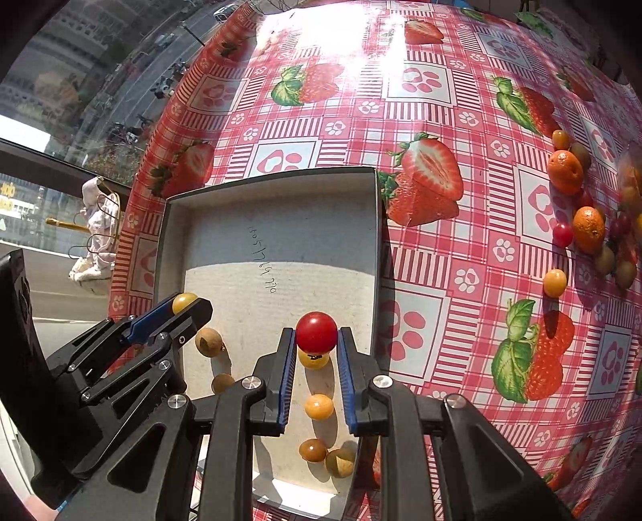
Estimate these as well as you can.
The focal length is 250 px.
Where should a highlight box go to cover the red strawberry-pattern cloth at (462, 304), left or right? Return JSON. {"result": "right"}
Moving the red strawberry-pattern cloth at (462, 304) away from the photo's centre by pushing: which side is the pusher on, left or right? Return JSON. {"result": "left"}
